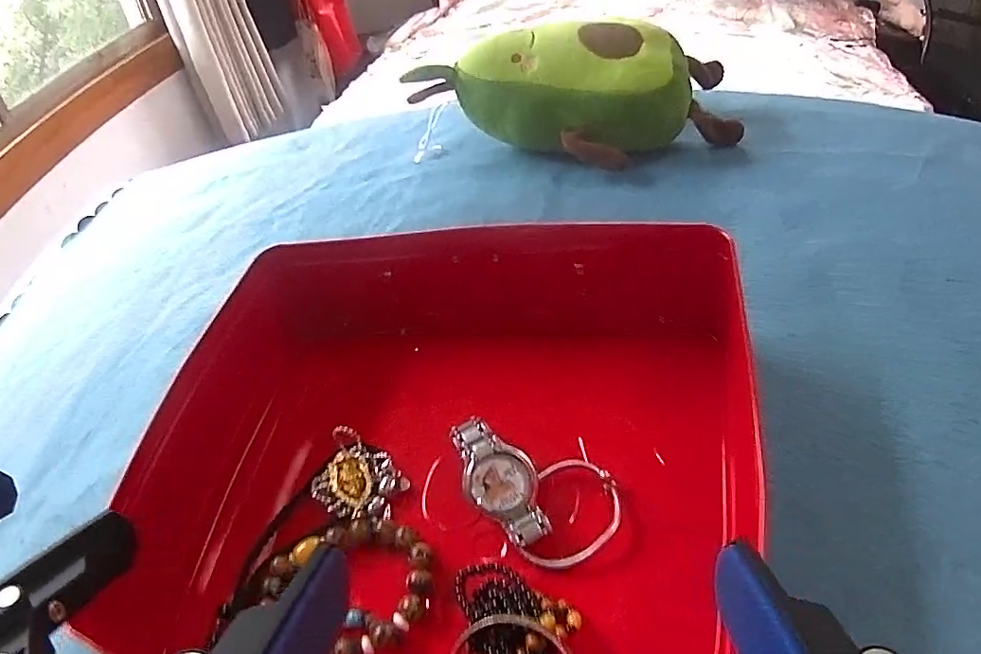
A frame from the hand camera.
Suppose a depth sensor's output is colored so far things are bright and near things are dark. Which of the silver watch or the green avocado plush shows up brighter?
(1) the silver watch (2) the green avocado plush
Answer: 2
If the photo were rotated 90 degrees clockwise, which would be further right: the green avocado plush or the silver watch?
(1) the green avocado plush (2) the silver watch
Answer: 1
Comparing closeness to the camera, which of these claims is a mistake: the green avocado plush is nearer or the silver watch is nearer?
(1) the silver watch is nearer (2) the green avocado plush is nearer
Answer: 2
